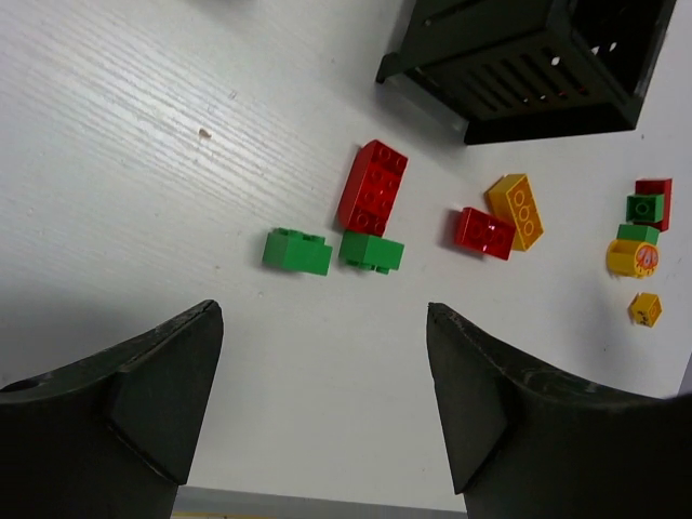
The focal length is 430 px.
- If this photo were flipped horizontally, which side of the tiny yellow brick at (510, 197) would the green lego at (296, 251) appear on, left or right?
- Right
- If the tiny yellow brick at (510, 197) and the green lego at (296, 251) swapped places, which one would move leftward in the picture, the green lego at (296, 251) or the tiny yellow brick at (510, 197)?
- The tiny yellow brick
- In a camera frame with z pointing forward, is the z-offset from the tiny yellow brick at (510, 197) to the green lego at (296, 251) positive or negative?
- Negative
